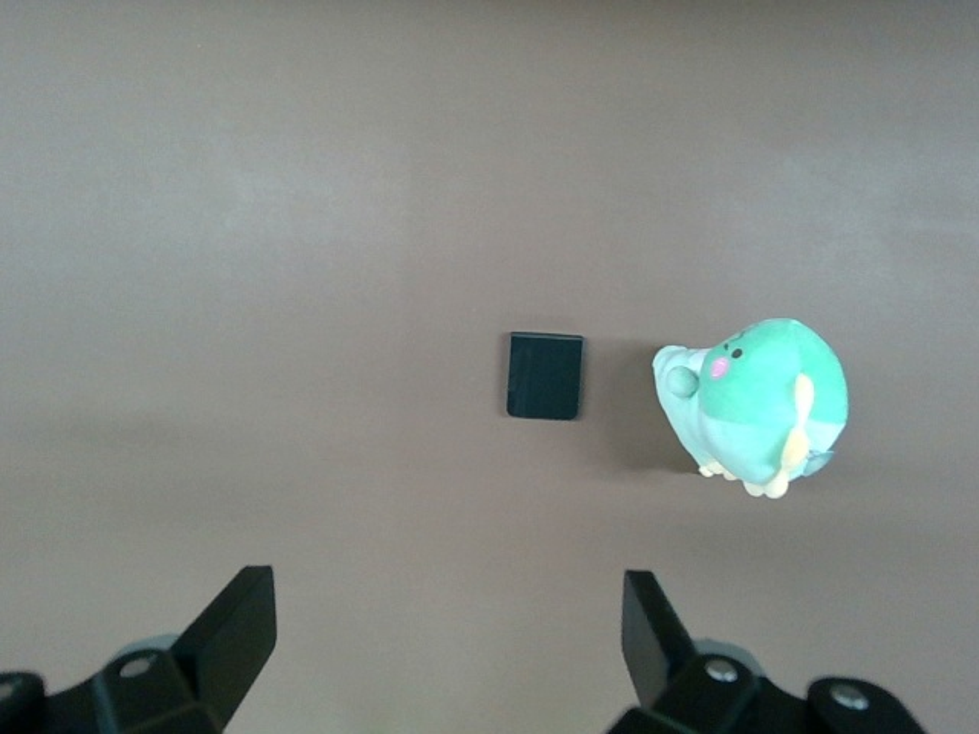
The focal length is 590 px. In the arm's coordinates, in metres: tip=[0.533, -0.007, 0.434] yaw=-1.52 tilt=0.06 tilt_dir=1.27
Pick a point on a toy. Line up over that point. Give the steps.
Toy: at (756, 409)
Spot straight below the gripper: (501, 386)
Error right in the picture ≈ 0.185 m
Error up in the picture ≈ 0.004 m
Picture right, in the arm's axes = (cos(yaw), sin(yaw)) = (cos(-1.52), sin(-1.52)) = (0.051, -0.999)
Picture up, in the arm's axes = (-sin(yaw), cos(yaw)) = (0.999, 0.051)
Move = error right × picture right + error up × picture up = 0.185 × (0.051, -0.999) + 0.004 × (0.999, 0.051) = (0.013, -0.185) m
Target = tip + move = (0.533, -0.007) + (0.013, -0.185) = (0.546, -0.192) m
Distance to move = √(0.013² + (-0.185)²) = 0.185 m
Lined up before the move (within 0.02 m)? 0.185 ≥ 0.02, so no
